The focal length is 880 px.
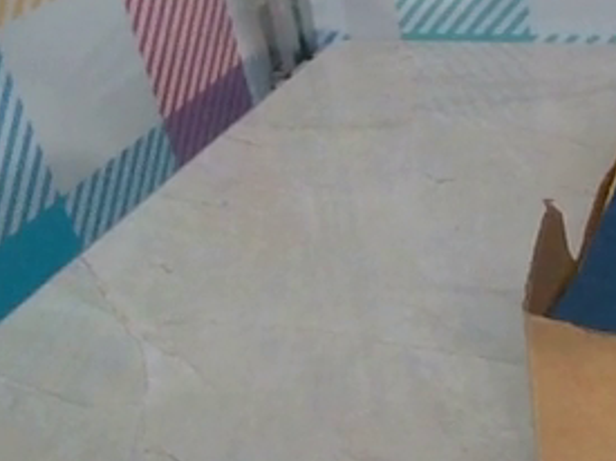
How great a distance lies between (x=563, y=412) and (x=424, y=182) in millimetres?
182

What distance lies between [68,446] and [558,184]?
20.7cm

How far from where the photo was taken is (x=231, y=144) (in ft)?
1.463

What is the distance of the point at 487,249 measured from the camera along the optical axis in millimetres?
322

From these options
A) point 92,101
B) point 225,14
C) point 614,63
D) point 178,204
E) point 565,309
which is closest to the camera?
point 565,309

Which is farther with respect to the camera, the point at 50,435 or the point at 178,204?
the point at 178,204

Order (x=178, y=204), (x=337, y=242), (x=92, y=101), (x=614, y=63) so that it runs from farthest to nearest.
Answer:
(x=92, y=101), (x=614, y=63), (x=178, y=204), (x=337, y=242)

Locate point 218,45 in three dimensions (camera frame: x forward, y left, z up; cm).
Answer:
(57.1, 5.4, 11.5)

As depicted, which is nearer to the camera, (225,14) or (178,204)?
(178,204)

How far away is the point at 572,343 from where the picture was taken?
0.190 m

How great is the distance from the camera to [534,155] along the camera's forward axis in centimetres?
37.5

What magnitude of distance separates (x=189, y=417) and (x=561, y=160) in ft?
0.625

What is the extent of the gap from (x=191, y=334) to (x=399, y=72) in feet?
0.742

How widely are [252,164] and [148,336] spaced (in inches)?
4.94

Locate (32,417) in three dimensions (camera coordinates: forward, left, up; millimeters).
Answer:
(297, 88, -61)

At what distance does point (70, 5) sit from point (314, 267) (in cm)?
21.6

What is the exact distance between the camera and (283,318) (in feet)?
1.027

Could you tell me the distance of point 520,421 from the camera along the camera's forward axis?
0.803 feet

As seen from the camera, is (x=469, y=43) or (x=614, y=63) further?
(x=469, y=43)

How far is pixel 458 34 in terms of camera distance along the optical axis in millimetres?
550

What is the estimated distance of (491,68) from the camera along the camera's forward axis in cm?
46.5

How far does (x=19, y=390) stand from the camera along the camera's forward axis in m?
0.310

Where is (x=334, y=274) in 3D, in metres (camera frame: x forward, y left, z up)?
(0.330, -0.011, -0.016)
